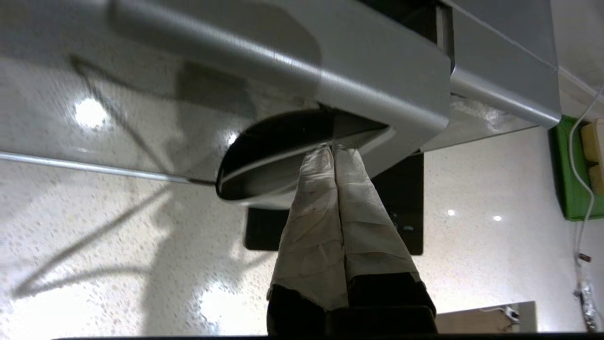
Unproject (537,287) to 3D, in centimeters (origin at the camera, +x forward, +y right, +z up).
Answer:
(70.8, 54.6, -26.5)

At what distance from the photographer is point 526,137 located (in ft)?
2.478

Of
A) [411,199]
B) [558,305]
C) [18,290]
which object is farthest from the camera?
[558,305]

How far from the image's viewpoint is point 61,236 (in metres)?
0.277

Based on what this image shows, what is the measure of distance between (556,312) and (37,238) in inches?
38.77

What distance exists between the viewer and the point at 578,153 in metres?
0.798

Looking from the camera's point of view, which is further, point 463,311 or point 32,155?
point 463,311

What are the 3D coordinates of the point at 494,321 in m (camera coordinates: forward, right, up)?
(0.610, 0.384, -0.297)

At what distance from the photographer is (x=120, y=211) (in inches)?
11.92

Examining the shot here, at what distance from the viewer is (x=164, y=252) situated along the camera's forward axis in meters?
0.319

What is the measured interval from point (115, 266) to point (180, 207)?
82mm

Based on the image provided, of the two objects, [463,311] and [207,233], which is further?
[463,311]

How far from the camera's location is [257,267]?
0.367 meters

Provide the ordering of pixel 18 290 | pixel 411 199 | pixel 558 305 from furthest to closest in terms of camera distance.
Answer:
pixel 558 305 > pixel 411 199 > pixel 18 290

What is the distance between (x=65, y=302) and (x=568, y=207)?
1.041 metres

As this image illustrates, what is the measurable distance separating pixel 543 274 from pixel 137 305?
854 millimetres

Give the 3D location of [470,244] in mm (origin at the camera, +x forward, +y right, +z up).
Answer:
(599, 329, -140)

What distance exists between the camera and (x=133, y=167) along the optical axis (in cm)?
30.5

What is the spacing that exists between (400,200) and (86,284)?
42.5 cm

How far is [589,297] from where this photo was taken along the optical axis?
2.571 feet

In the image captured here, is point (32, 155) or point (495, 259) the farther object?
point (495, 259)

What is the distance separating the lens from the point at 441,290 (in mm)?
535
